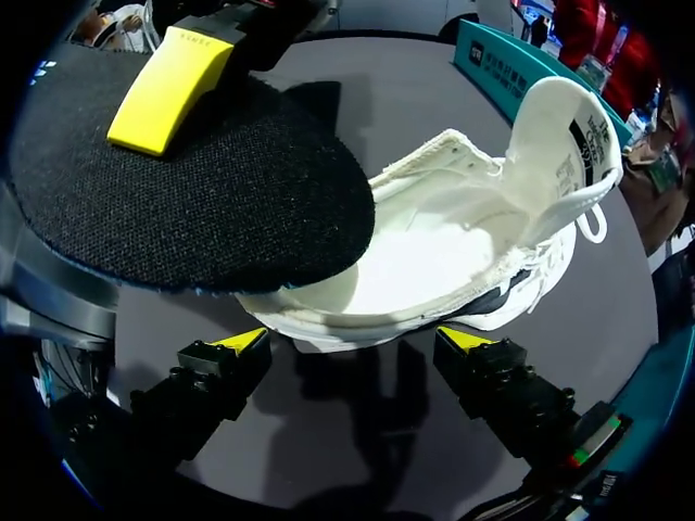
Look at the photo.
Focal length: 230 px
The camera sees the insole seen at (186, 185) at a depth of 4.4 cm.
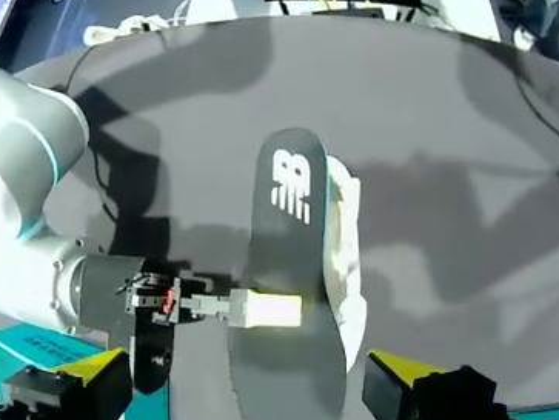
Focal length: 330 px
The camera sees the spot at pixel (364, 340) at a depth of 42.9 cm.
